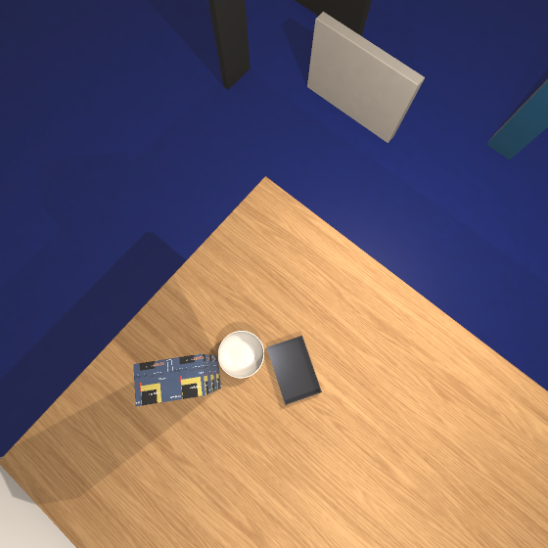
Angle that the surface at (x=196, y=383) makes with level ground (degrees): 0
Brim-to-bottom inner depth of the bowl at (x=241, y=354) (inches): 1
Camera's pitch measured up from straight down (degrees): 14
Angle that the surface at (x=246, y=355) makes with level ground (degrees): 0
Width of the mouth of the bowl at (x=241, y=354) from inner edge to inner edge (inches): 5
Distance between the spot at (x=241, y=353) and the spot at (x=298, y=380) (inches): 7
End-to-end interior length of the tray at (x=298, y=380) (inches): 6
